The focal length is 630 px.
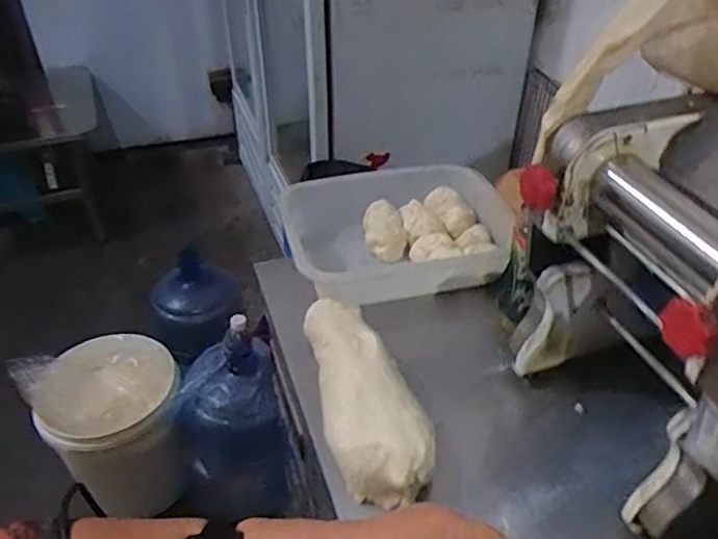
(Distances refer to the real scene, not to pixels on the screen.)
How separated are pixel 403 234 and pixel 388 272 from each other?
121 mm

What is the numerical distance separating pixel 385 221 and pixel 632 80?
40.8 centimetres

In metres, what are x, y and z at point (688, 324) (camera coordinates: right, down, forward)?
(0.251, 0.042, 0.483)

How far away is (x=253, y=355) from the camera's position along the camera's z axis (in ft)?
4.374

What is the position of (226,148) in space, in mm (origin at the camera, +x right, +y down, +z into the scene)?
(-584, -533, 2791)

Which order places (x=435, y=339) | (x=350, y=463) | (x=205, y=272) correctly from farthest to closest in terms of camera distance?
(x=205, y=272), (x=435, y=339), (x=350, y=463)

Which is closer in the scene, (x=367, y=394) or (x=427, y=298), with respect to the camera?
(x=367, y=394)

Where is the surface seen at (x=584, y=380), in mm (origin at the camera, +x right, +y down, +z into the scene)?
(287, 141, 808)

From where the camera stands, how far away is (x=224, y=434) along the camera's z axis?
1315 millimetres

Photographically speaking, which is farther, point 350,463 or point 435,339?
point 435,339

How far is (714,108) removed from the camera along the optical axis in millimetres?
637

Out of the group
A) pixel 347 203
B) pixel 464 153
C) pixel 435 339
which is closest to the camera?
pixel 435 339

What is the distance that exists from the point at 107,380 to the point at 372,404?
2.818 feet

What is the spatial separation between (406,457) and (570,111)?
401 mm

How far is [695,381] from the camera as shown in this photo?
0.511 meters

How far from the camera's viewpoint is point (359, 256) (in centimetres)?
105.6

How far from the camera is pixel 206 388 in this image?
1.325m

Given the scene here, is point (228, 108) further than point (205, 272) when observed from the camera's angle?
Yes

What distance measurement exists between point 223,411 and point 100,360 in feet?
1.053

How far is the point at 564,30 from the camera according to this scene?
1.493 metres

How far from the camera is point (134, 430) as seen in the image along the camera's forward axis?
1.318 meters

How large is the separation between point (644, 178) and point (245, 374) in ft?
3.028

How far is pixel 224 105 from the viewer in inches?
104.89
